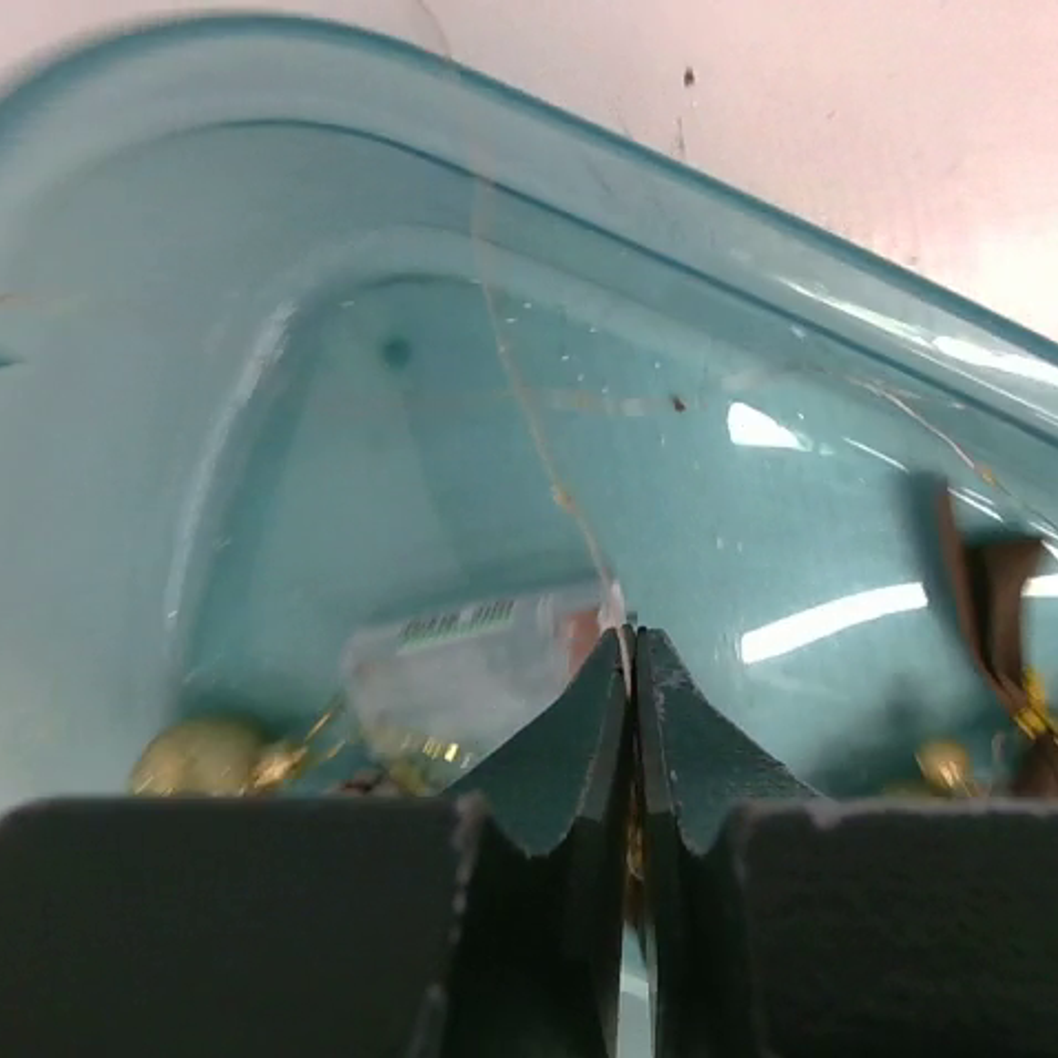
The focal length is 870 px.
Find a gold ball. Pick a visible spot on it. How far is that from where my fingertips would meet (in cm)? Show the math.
Where the fingertips would meet: at (633, 644), depth ≈ 14.9 cm
Gold ball: at (198, 758), depth ≈ 23.4 cm
Ahead = object depth - fingertip depth = 23.4 - 14.9 = 8.5 cm
Right of the fingertips ≈ -11.9 cm
Down from the fingertips ≈ 4.1 cm
Straight-line distance = √(ahead² + right² + down²) = √(8.5² + (-11.9)² + 4.1²) = 15.2 cm
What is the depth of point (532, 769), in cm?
8.5
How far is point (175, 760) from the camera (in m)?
0.234
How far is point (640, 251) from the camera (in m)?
0.139
